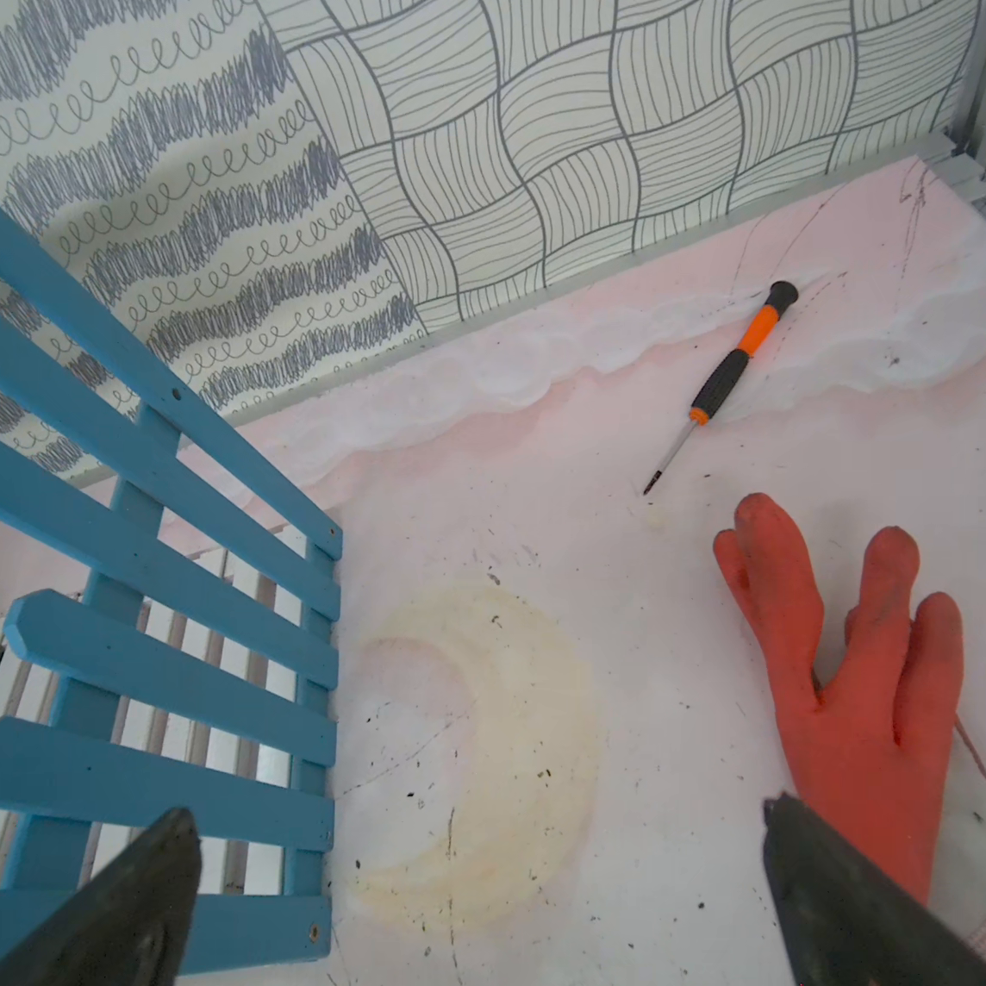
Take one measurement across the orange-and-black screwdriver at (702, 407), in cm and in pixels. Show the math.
Physical span ≈ 14.3 cm
Edges: (643, 491), (790, 283)
Apparent span = √((790 − 643)² + (491 − 283)²) = 255 px
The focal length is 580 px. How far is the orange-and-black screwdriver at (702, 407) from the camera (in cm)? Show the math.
Distance from the camera = focal length × physical span / apparent span = 580 × 14.3 / 255 = 32.5 cm
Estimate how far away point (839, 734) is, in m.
0.21
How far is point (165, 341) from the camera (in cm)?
43.9
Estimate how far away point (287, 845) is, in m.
0.25
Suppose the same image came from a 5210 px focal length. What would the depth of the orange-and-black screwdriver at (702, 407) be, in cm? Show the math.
Distance from the camera = focal length × physical span / apparent span = 5210 × 14.3 / 255 = 292.2 cm
